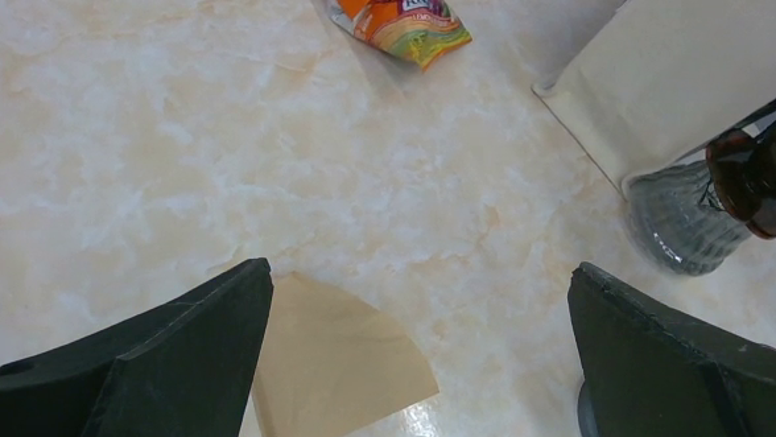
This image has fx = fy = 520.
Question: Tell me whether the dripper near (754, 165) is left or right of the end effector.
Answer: right

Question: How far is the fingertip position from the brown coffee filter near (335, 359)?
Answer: 20.7 centimetres

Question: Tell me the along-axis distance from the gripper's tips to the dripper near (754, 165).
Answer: 20.1 centimetres

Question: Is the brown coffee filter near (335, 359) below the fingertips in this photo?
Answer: yes

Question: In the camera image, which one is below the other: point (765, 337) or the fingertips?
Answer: point (765, 337)

